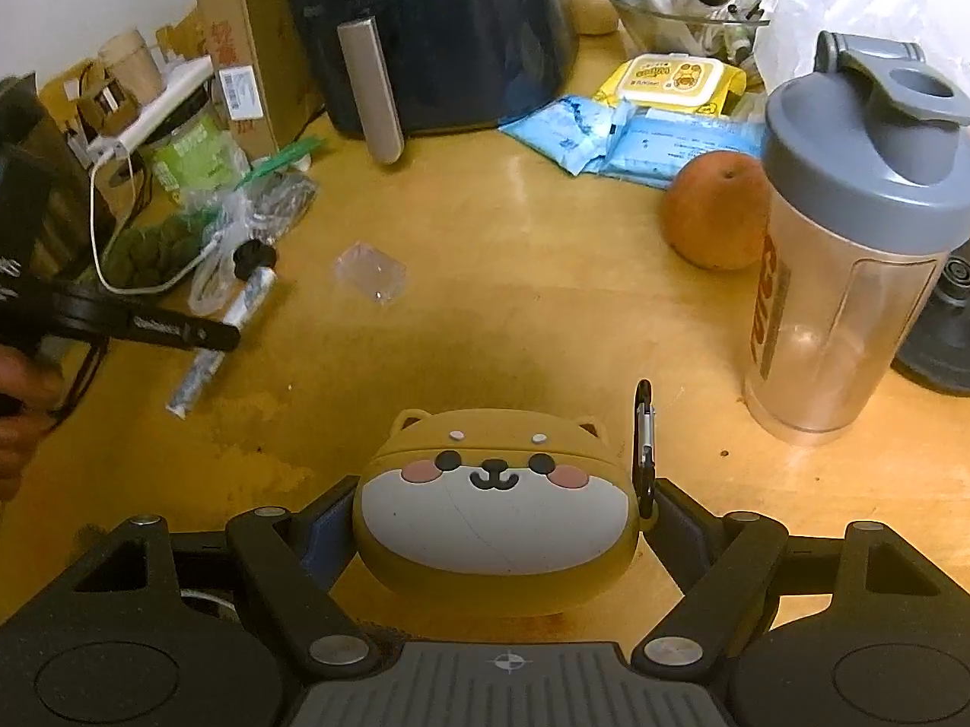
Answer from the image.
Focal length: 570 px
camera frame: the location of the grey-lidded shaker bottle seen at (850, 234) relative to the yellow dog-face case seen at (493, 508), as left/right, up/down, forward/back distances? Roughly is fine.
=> right by 12 centimetres, up by 7 centimetres, forward by 6 centimetres
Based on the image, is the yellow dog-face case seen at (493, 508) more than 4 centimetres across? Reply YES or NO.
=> YES
